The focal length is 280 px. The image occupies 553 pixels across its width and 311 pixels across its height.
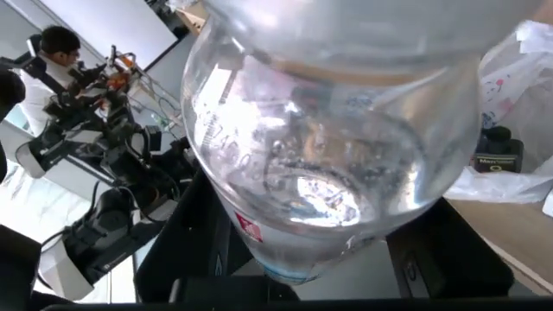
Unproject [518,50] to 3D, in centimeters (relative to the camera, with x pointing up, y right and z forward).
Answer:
(19.7, 45.9, 53.0)

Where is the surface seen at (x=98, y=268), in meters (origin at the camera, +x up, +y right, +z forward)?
(-0.232, -0.359, 0.566)

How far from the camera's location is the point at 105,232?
1.771ft

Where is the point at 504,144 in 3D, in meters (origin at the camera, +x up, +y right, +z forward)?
(0.015, 0.355, 0.435)

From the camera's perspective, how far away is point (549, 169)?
0.411m

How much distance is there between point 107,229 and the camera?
0.538 m

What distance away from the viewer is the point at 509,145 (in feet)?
1.417

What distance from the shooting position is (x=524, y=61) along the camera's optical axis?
0.533 metres

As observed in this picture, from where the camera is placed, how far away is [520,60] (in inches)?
21.10

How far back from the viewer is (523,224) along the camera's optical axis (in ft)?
1.541

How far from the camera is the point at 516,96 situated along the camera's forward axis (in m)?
0.554

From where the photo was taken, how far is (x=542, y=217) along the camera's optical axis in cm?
46.1
